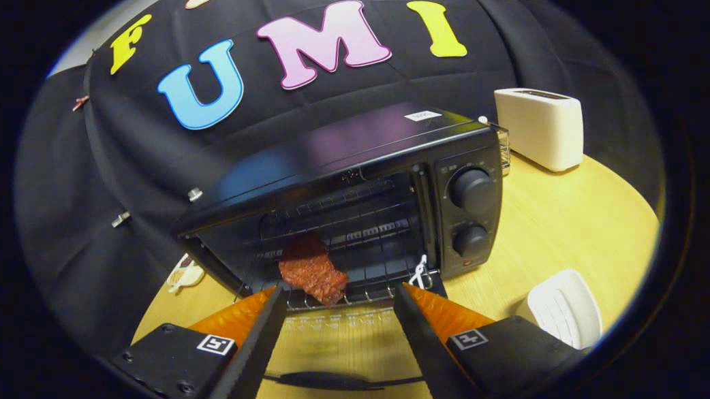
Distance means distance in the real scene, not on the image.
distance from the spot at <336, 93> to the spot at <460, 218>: 57 cm
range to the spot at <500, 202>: 17 cm
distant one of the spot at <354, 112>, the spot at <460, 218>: the spot at <354, 112>
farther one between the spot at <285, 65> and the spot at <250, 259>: the spot at <285, 65>
